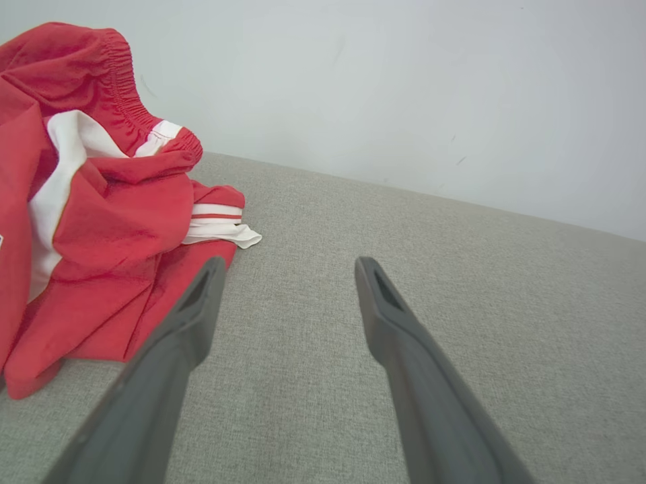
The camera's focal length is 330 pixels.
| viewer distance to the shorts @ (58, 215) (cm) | 15.4 |
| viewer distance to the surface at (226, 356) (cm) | 20.4 |
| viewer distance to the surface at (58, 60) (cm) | 18.2 |
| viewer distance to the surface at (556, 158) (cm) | 60.3 |
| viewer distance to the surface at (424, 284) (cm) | 28.9 |
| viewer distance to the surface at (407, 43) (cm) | 48.6 |
